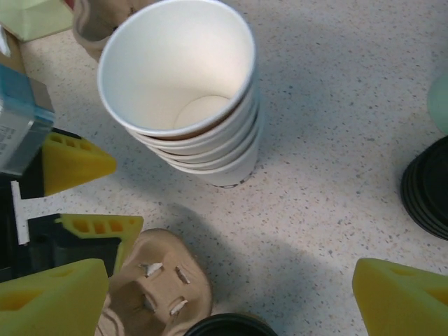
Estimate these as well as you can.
Estimate how far the spare black lid near (428,188) sits to the left or right of the gripper tips. (Unit: inches) Count right as positive.

+6.6

